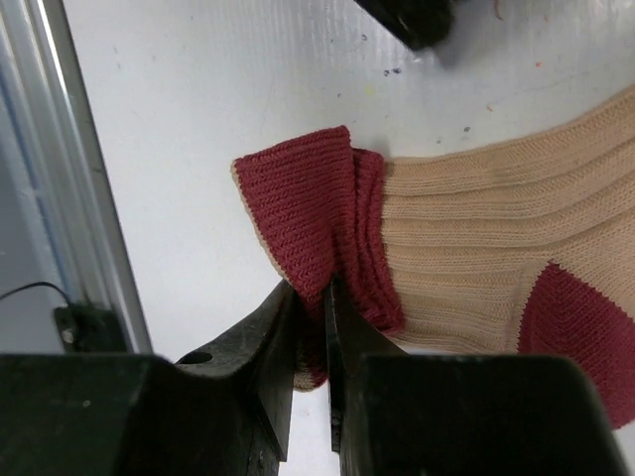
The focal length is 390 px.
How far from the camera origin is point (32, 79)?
0.237 metres

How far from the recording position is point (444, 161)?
13.6 centimetres

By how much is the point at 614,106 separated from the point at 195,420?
0.429 feet

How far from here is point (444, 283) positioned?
13.9cm

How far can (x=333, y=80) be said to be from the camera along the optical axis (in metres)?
0.148

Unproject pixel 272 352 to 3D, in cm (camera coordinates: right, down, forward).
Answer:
(-1.2, 2.5, 8.4)

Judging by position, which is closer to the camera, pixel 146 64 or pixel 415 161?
pixel 415 161

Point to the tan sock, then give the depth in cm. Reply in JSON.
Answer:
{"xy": [466, 229], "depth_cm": 13.2}

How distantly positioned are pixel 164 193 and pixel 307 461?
171mm

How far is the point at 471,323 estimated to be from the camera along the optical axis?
138 millimetres

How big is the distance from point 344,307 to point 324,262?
27 millimetres

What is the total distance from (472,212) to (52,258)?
293mm

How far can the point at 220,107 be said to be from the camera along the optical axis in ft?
0.583

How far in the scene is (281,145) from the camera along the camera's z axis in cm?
12.5

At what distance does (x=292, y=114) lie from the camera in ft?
0.529

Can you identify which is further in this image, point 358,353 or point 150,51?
point 150,51

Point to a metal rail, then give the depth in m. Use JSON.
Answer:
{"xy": [70, 149], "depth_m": 0.240}

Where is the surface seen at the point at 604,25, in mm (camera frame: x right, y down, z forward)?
(77, -58, 107)

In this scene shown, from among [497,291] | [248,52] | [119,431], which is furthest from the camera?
[248,52]
